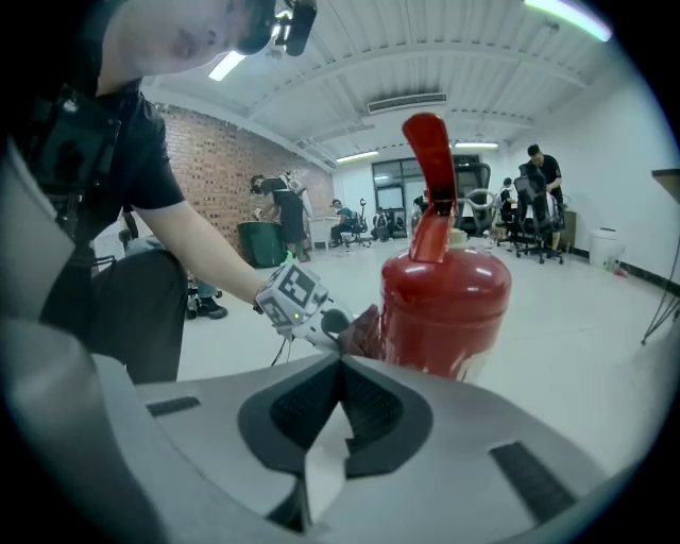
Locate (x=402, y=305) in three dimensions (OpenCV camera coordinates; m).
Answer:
(0.051, 0.029, 0.124)

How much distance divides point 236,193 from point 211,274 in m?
2.56

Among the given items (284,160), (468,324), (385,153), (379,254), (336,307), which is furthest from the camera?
(385,153)

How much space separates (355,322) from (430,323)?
153 mm

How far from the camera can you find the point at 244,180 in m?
2.20

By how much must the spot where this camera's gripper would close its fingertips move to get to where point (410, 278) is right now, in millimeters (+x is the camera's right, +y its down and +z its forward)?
(63, -46, 13)

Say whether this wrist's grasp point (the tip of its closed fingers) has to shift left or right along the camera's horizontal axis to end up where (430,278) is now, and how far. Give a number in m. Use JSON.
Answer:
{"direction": "right", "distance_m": 0.074}

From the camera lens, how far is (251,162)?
225.9cm

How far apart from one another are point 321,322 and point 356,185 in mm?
5469

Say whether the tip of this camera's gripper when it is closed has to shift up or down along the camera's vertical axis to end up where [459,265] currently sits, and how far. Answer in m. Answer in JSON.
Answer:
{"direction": "up", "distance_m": 0.056}

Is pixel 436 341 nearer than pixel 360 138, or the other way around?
pixel 436 341

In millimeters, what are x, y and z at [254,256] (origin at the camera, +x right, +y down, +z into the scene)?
(-1273, -195, 2249)

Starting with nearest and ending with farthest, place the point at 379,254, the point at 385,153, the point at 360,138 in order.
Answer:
the point at 379,254, the point at 360,138, the point at 385,153

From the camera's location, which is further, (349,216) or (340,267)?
(349,216)

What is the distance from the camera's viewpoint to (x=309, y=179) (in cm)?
391.2

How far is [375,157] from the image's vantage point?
450.3 centimetres

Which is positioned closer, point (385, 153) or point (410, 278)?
point (410, 278)

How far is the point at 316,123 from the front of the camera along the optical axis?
2.71m

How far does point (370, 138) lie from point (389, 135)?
522mm

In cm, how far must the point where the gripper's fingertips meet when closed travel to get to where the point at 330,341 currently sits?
16.2

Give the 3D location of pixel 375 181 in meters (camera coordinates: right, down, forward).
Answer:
(1.189, -2.878, 4.767)

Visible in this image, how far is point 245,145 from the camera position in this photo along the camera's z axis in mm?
2099

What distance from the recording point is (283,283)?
0.702ft

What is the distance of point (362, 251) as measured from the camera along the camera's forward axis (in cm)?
298.1

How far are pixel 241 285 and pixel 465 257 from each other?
1.131 feet

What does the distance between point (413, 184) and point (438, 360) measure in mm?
5554

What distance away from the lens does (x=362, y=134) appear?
10.978 ft
